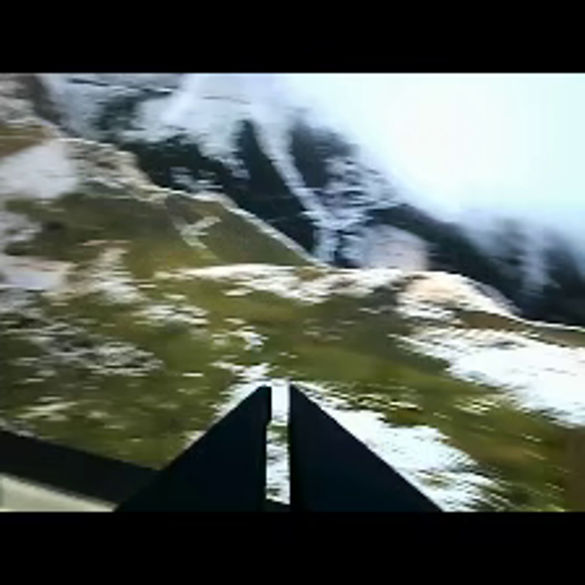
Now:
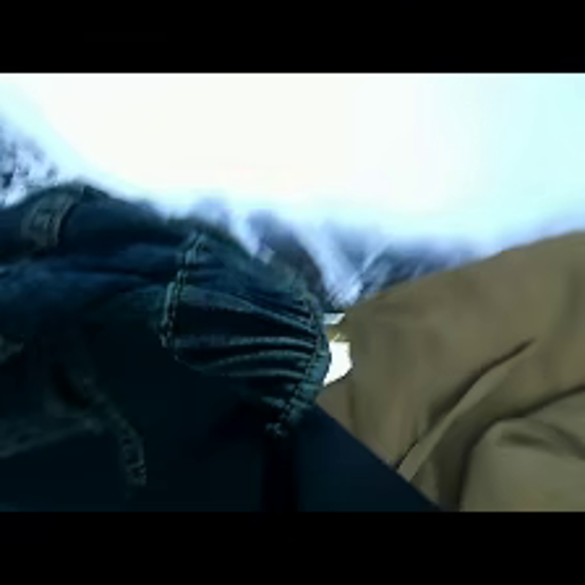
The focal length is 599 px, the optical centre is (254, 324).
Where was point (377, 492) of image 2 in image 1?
on the gripper
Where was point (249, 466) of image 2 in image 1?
on the gripper
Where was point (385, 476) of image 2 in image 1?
on the gripper
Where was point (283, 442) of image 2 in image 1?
on the gripper
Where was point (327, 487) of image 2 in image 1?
on the gripper
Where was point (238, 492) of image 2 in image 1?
on the gripper
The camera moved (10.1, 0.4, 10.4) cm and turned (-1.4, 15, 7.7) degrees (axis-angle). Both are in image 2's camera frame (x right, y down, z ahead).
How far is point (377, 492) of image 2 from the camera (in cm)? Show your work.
Same point in image 1: it moves with the camera, so can't triangulate
Depth ≈ 10.9 cm
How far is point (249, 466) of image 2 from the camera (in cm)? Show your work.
Same point in image 1: it moves with the camera, so can't triangulate
Depth ≈ 12.0 cm
